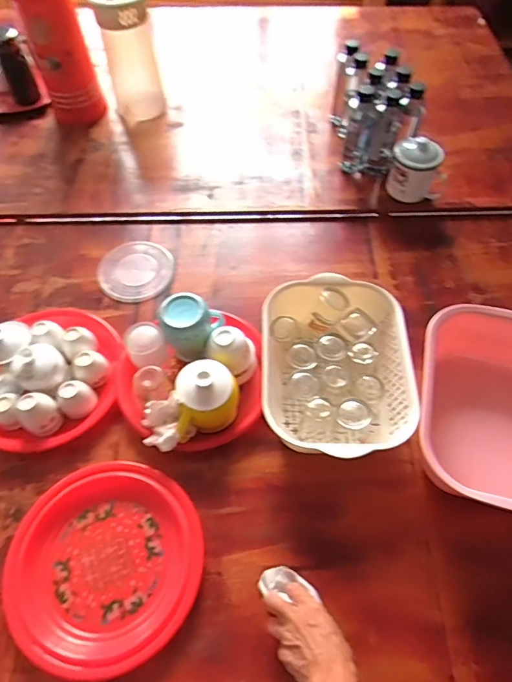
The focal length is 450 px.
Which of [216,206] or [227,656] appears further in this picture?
[216,206]

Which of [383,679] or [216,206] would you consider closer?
[383,679]

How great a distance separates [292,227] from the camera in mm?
957

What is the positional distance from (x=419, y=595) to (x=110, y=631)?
41.1 cm

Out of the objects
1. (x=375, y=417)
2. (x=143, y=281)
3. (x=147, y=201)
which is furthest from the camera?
(x=147, y=201)

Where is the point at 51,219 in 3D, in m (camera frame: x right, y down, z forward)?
(-0.435, -0.257, 0.964)

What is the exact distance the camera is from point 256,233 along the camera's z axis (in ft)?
3.099

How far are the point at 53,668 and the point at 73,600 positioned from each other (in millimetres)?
75

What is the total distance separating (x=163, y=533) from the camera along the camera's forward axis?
648 mm

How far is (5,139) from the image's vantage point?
1101 mm

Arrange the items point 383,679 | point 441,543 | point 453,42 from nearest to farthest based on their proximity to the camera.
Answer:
point 383,679 → point 441,543 → point 453,42

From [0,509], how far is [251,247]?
2.067ft

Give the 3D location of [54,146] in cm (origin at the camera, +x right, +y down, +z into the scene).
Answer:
(-47.3, -45.8, 106.5)

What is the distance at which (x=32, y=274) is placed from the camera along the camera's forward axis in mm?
890

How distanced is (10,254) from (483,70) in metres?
1.293

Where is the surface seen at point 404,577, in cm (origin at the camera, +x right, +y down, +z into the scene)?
(20.5, 32.6, 62.6)

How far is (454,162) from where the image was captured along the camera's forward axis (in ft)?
3.377

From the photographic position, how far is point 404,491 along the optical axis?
2.220 feet

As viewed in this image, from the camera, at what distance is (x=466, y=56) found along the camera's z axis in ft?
4.114

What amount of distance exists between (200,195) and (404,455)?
0.661 meters

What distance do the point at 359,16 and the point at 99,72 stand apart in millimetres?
789

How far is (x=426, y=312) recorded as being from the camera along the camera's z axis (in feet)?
2.769

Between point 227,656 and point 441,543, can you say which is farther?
point 441,543
